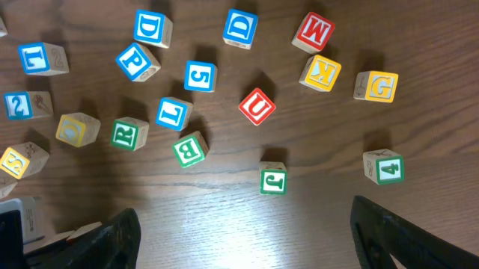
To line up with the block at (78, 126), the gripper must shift left.
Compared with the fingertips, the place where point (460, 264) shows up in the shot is lower.
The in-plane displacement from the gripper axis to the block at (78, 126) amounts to 180mm to the left and 35mm down.
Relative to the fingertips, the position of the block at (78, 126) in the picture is higher.
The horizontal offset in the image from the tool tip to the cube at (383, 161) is 161mm to the right.
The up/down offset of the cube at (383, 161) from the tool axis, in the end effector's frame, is 68mm down.
